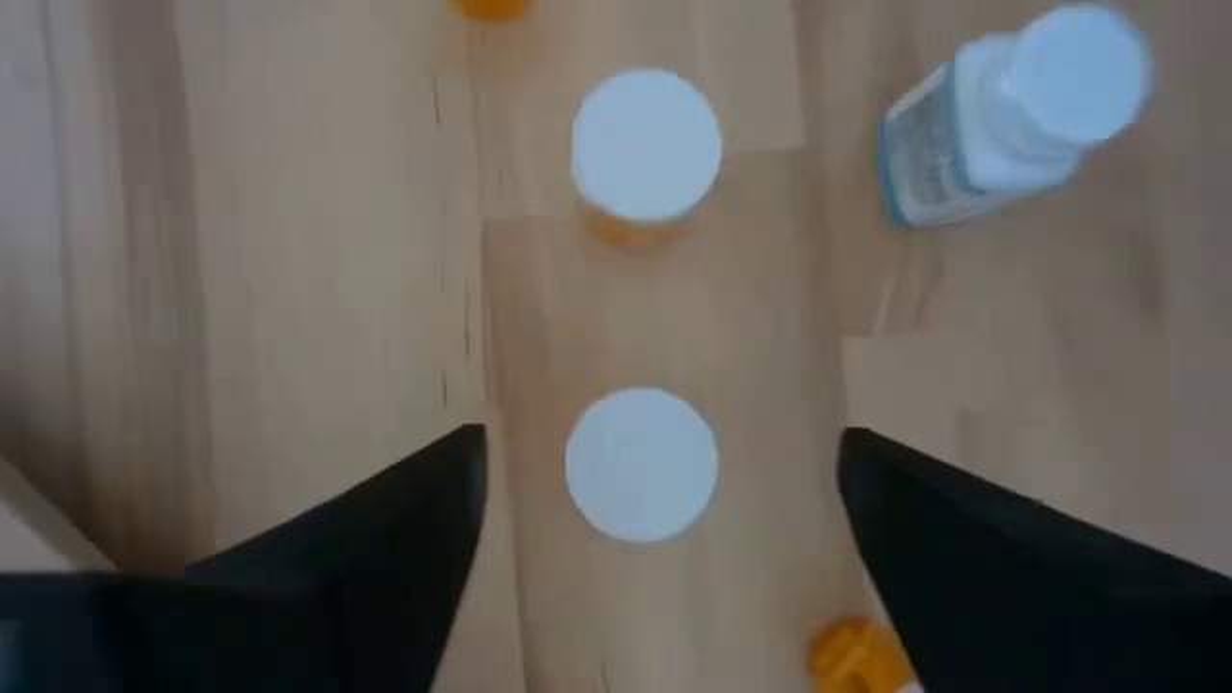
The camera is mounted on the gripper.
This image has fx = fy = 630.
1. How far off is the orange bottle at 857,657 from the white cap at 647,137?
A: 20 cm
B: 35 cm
A
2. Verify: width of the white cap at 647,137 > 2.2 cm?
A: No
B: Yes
B
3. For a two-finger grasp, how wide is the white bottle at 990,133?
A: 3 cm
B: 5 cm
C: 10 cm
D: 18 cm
B
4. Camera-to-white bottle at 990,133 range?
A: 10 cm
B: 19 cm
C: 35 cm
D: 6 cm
B
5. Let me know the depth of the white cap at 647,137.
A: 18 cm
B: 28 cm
A
